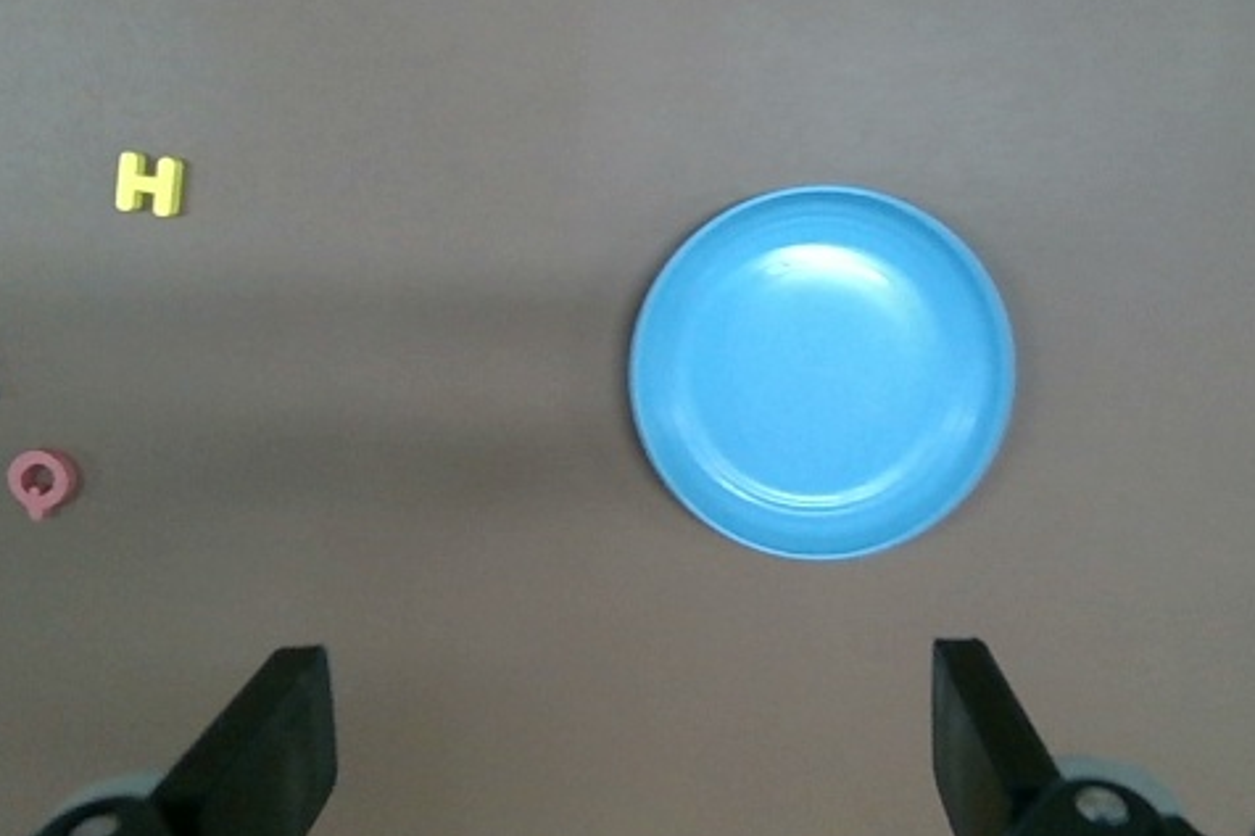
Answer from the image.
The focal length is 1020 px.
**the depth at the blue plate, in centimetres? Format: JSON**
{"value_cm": 55}

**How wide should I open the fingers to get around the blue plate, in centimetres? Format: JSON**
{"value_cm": 20}

